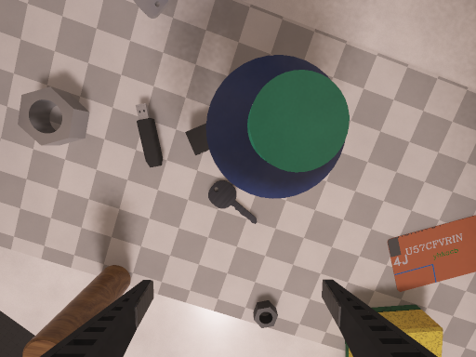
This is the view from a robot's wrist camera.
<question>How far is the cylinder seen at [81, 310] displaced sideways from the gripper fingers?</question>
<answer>105 millimeters left</answer>
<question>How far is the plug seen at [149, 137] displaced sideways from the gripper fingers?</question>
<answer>71 millimeters left</answer>
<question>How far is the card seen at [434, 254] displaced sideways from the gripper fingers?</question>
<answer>180 millimeters right</answer>
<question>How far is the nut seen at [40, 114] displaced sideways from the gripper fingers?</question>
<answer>156 millimeters left</answer>
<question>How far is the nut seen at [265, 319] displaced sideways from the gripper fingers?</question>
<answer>26 millimeters right</answer>
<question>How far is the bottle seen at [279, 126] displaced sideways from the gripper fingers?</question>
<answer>12 millimeters right</answer>
